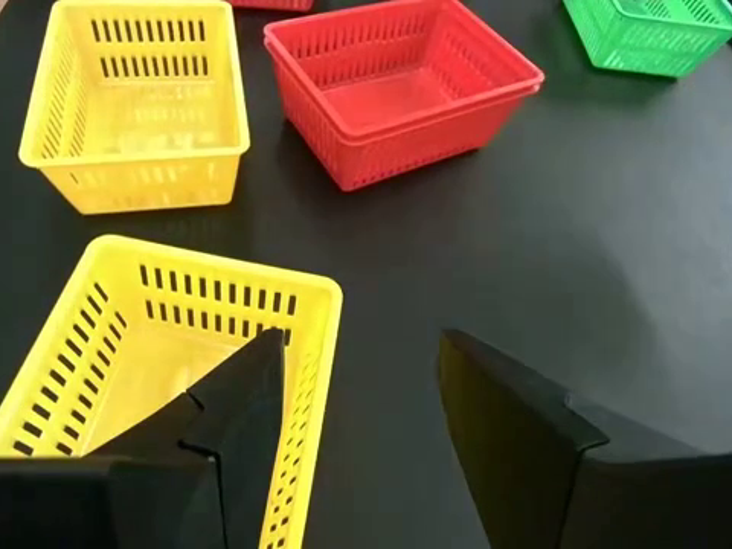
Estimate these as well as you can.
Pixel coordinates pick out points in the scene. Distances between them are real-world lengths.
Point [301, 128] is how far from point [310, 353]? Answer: Estimated: 0.17 m.
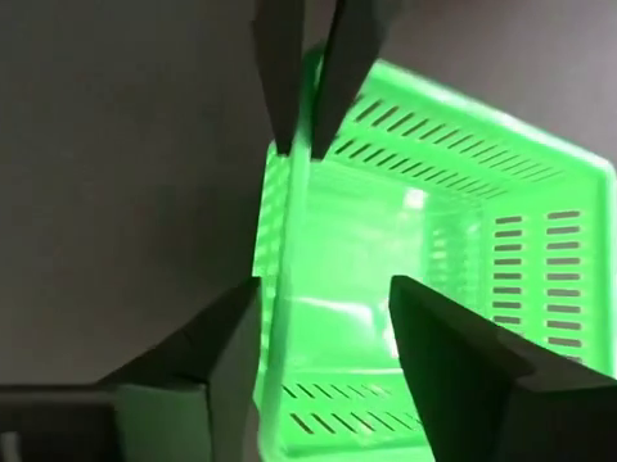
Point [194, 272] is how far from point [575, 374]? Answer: Estimated: 0.14 m.
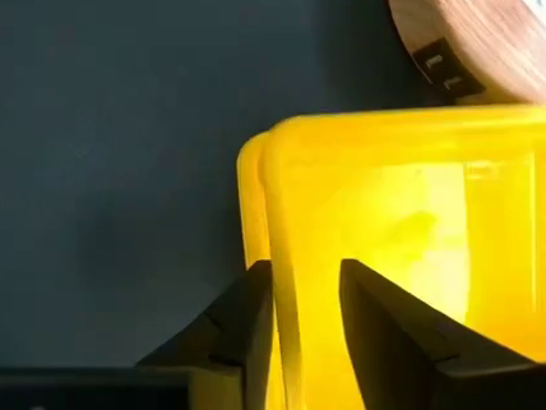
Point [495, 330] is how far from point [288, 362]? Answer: Estimated: 0.11 m.
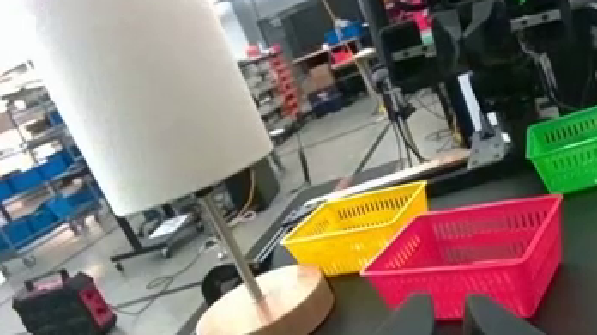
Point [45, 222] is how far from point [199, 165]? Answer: Estimated: 5.40 m.
